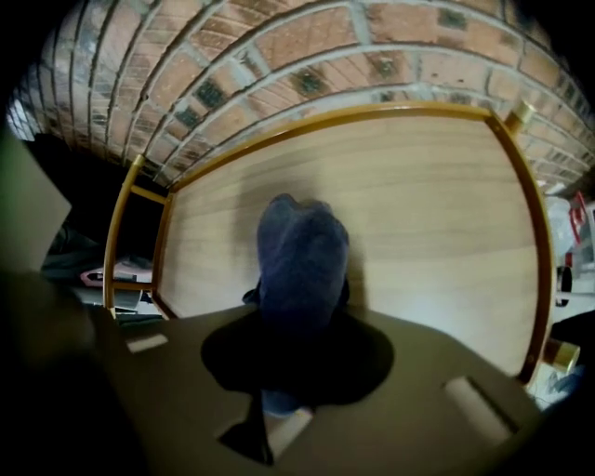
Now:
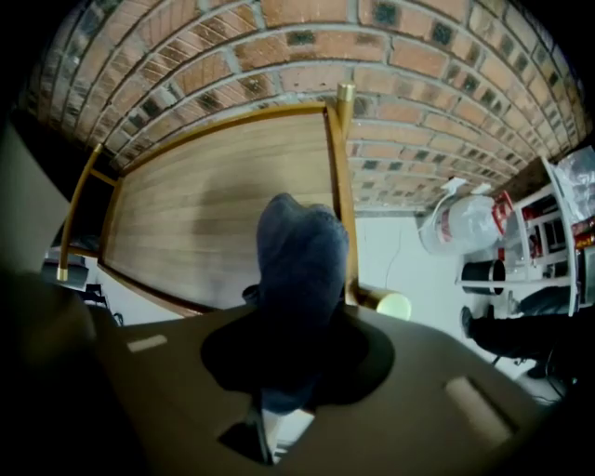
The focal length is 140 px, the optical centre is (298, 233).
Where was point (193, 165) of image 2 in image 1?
[323, 176]
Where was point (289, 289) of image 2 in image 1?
on the gripper
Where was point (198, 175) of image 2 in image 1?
[347, 197]
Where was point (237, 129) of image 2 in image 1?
[386, 123]
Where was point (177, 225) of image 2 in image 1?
hidden
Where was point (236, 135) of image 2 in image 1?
[392, 132]
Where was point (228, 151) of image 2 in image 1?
[394, 158]
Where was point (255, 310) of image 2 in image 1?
on the gripper
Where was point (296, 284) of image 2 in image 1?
on the gripper
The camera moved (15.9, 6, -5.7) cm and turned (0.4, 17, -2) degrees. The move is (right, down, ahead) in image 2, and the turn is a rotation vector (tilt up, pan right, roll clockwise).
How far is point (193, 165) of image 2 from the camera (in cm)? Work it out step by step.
Match in image 1: (323, 176)
Lens distortion: too large to triangulate
Depth by eye ≈ 18.6 cm
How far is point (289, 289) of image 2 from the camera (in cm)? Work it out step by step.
Match in image 1: it moves with the camera, so can't triangulate
Depth by eye ≈ 7.5 cm
